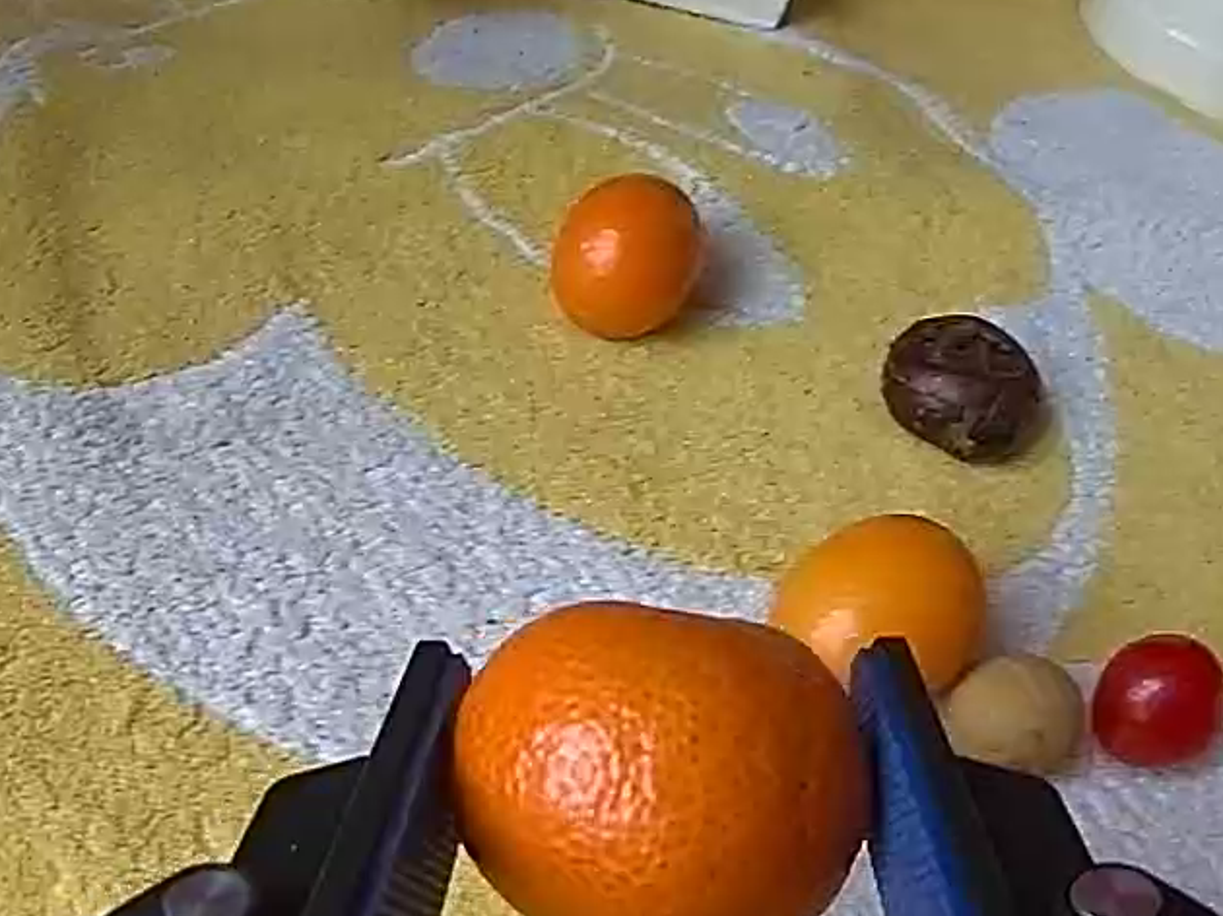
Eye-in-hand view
Prompt: A horizontal scan of the image sees the large orange at (x=659, y=786) before the small tan fruit at (x=1018, y=713). At which edge, right or left, does the scan finish?
Response: right

Prompt: If the camera photo were rotated 180 degrees, which side of the large orange at (x=659, y=786) would the dark wrinkled fruit at (x=965, y=389) appear on: left or right?
Response: left

Prompt: The arm must reach the small tan fruit at (x=1018, y=713), starting from the small tangerine at (x=626, y=253); which direction across the image is that, left or right?
Response: right

Prompt: With y measured upward from the image's bottom edge, is the y of the large orange at (x=659, y=786) greater than the y of the dark wrinkled fruit at (x=965, y=389)?
Response: no

